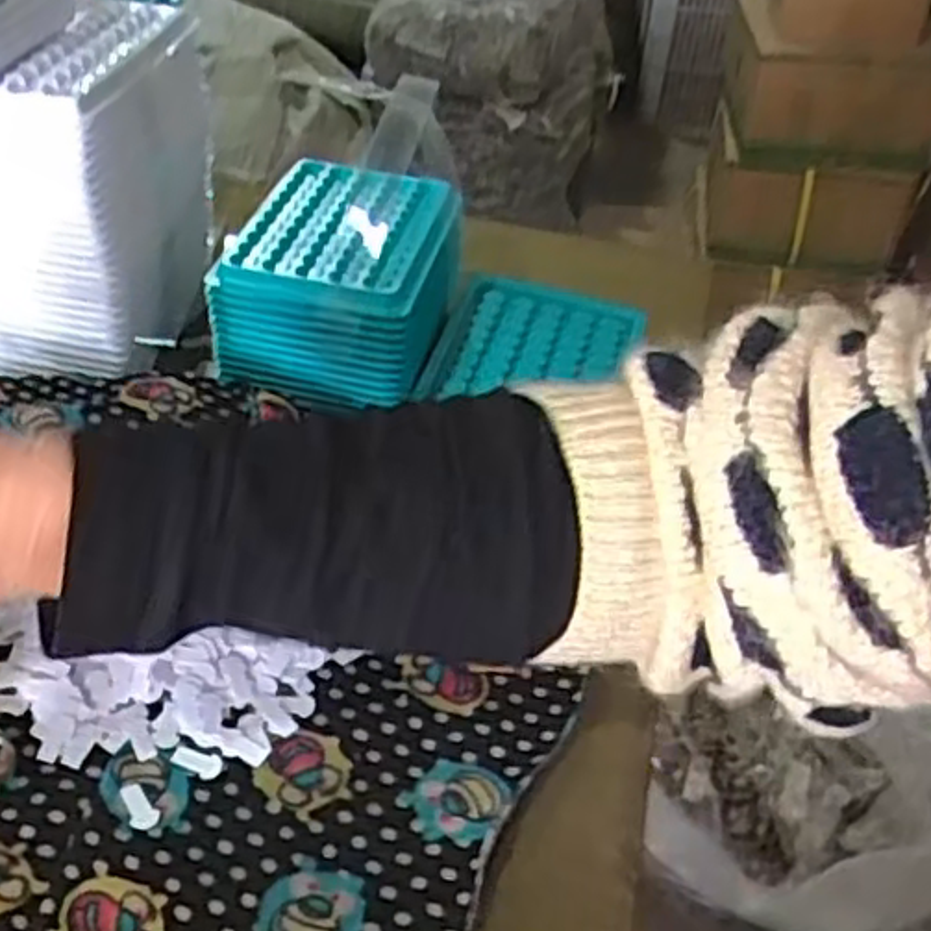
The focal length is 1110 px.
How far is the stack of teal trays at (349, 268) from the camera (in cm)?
54.7
